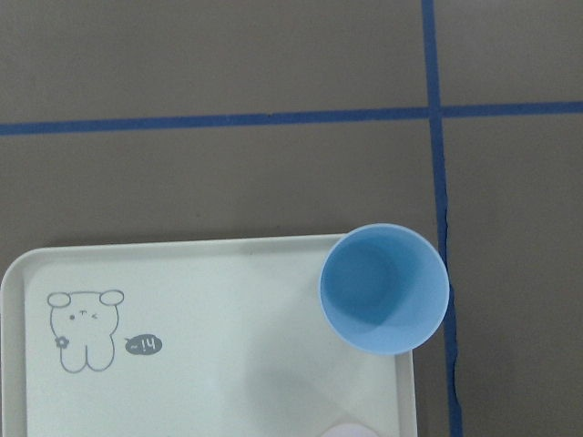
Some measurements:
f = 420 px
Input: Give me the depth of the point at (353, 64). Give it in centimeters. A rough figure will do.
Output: 34
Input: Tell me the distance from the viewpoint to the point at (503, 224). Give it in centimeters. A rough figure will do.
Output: 33
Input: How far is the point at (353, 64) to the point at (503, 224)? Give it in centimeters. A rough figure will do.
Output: 18
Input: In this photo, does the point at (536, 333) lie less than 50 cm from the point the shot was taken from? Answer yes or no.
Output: yes
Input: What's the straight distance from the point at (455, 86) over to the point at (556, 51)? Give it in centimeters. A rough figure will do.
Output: 9
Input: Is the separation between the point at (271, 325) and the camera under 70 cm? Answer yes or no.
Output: yes
